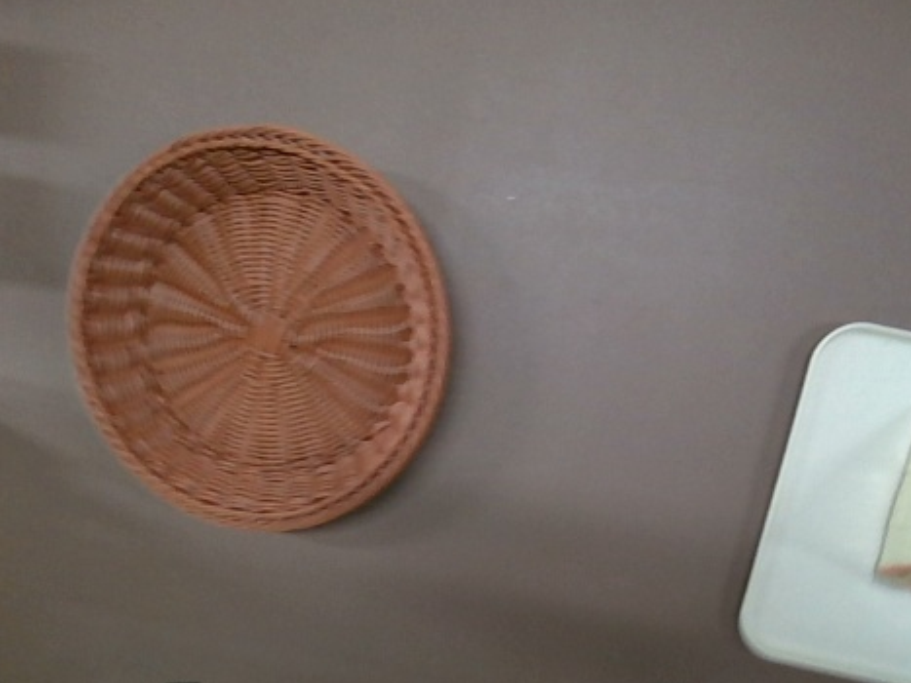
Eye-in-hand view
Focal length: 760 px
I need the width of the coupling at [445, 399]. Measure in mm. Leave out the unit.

not found

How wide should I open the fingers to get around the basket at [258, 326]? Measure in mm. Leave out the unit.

294

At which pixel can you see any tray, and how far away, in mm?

[833, 623], 587 mm

